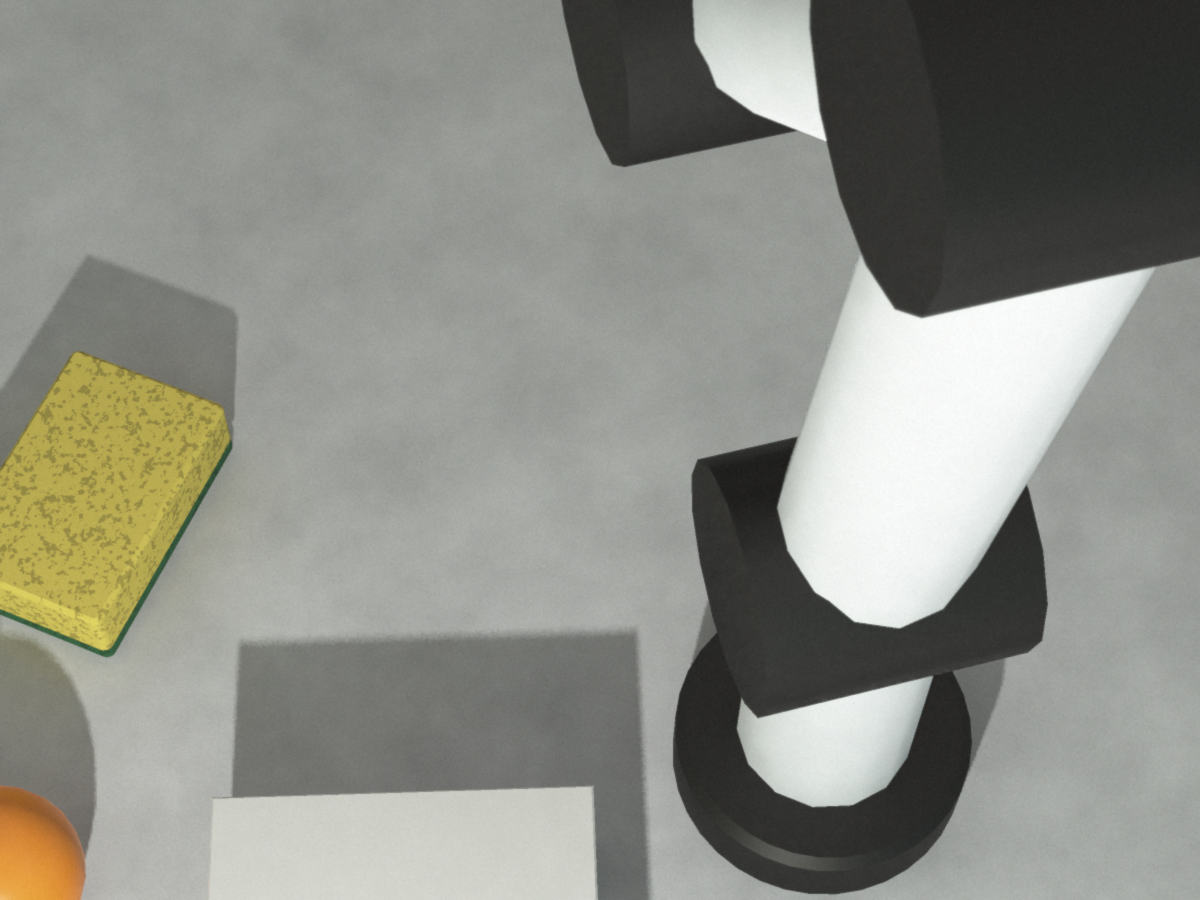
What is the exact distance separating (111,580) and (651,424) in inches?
9.56

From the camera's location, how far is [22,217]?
1108 mm

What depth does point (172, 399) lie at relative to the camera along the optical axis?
3.353ft

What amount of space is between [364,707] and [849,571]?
12.13 inches

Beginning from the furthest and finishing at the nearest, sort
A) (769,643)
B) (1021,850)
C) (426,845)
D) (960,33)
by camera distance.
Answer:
(1021,850)
(426,845)
(769,643)
(960,33)

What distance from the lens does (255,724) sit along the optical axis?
98.7cm

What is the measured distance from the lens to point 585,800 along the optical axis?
0.915 m

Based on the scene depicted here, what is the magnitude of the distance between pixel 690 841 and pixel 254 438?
0.262 metres

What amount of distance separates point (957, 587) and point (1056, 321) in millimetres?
224

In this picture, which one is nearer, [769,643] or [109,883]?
[769,643]

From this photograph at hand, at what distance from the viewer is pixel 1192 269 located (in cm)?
110.1

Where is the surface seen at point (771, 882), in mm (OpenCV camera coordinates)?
(67, 170, 949)

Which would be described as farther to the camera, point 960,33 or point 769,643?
point 769,643

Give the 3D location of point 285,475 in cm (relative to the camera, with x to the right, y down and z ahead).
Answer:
(-13.6, 1.1, 104.4)

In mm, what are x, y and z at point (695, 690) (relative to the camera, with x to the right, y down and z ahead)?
(38, 95, 958)

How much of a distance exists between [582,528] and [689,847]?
149mm

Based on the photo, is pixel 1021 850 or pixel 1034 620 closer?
pixel 1034 620

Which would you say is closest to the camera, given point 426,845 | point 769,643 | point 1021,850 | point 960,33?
point 960,33

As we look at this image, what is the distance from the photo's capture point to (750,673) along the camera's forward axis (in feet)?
2.657

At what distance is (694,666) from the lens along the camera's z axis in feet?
3.168

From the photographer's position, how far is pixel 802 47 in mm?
580

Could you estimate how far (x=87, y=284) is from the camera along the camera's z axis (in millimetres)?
1091

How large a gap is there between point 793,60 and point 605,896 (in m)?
0.457
